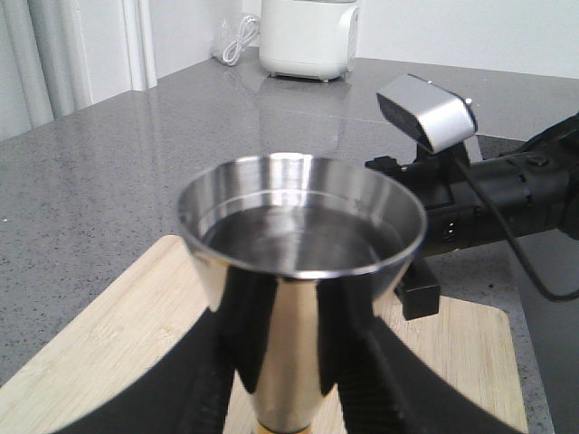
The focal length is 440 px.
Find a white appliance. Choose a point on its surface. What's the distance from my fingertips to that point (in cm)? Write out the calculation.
Where the fingertips would meet: pixel (288, 325), depth ≈ 11.6 cm
White appliance: pixel (306, 35), depth ≈ 92.7 cm
Ahead = object depth - fingertip depth = 92.7 - 11.6 = 81.1 cm
Right of the fingertips ≈ 3.4 cm
Down from the fingertips ≈ -37.1 cm
Distance = sqrt(ahead^2 + right^2 + down^2) = sqrt(81.1^2 + 3.4^2 + (-37.1)^2) = 89.2 cm
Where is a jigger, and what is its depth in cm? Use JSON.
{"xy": [298, 239], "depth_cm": 10.4}
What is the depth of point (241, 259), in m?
0.10
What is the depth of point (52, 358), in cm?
26.1
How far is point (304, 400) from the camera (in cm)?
9.2
